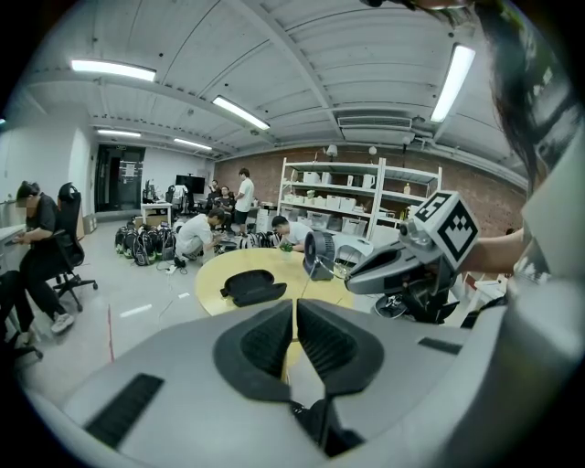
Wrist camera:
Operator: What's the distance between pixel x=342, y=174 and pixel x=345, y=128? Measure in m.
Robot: 0.93 m
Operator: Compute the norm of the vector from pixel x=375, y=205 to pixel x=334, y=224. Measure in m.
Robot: 0.81 m
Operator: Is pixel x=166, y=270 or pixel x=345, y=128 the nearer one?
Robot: pixel x=166, y=270
